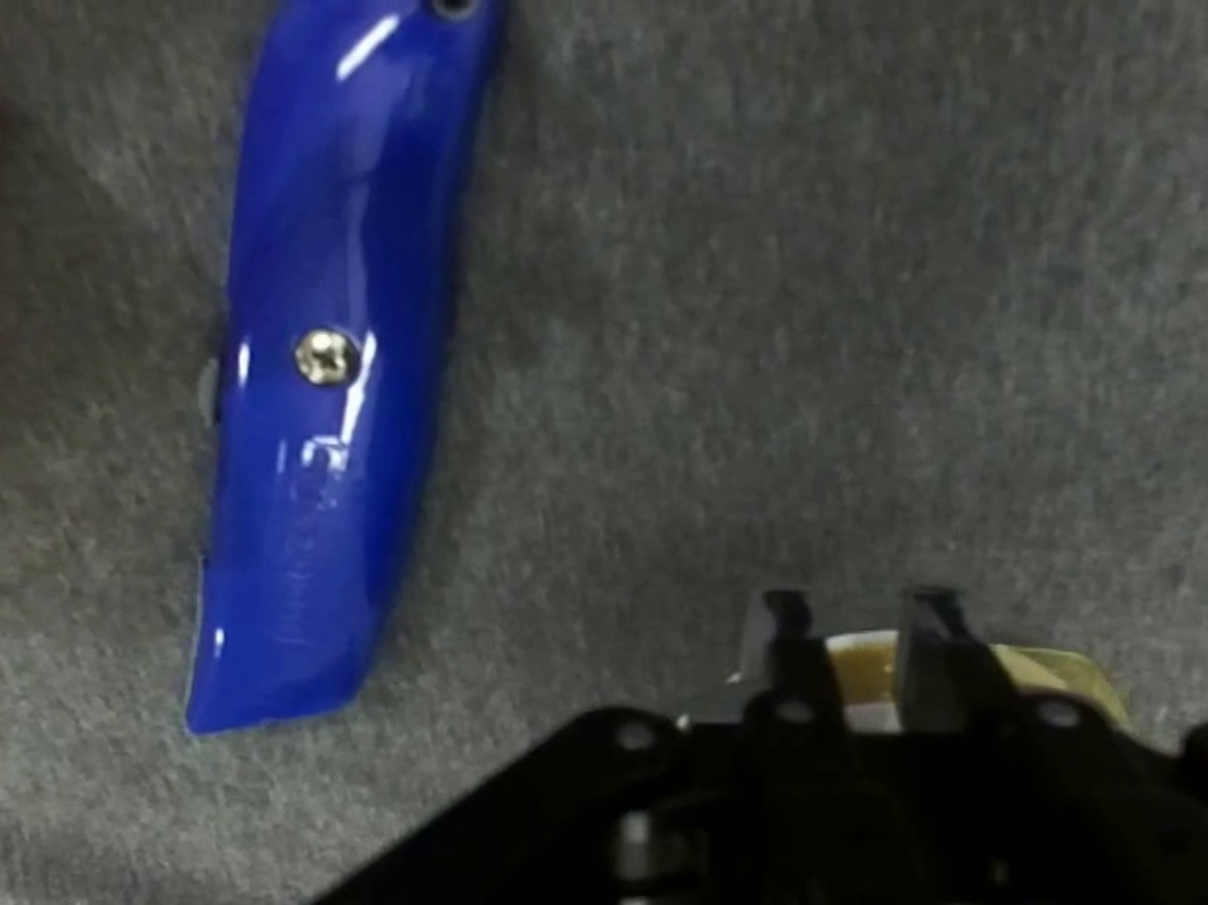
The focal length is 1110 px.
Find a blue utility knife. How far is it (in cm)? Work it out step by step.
Location: (365, 95)
Edges: (227, 346), (438, 381)
Size in pixels = sqrt((438 - 227)^2 + (381 - 346)^2) = 214 px
Actual size: about 3.1 cm
Distance = focal length * actual size / size in pixels = 1110 * 3.1 / 214 = 16.1 cm
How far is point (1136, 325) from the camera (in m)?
0.183
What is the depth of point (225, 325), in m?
0.177
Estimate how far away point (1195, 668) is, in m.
0.223
